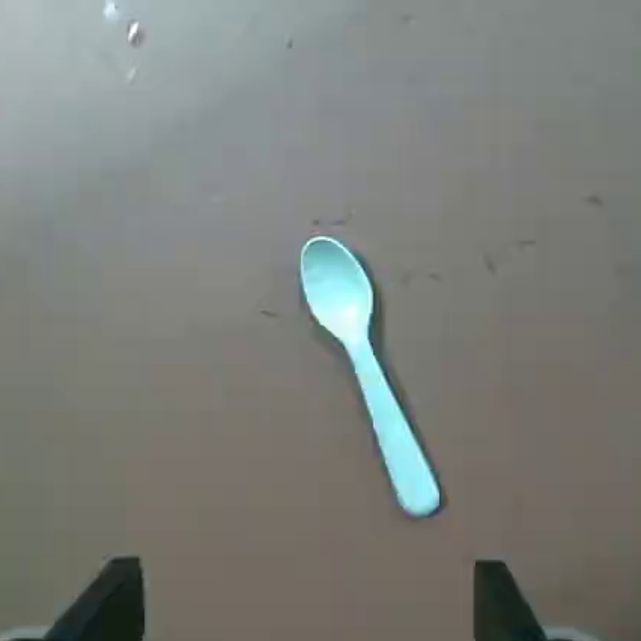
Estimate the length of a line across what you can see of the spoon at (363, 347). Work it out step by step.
Actual size ~ 15.3 cm
Endpoints: (314, 239), (437, 508)
Apparent size = sqrt((437 - 314)**2 + (508 - 239)**2) = 296 px
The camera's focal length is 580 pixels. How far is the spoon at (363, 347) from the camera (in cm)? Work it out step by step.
Depth = focal length * actual size / apparent size = 580 * 15.3 / 296 = 30.0 cm
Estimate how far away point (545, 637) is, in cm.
10.4
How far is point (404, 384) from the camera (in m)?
0.300
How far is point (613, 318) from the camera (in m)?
0.273
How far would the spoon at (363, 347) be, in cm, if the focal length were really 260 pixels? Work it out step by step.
Depth = focal length * actual size / apparent size = 260 * 15.3 / 296 = 13.4 cm
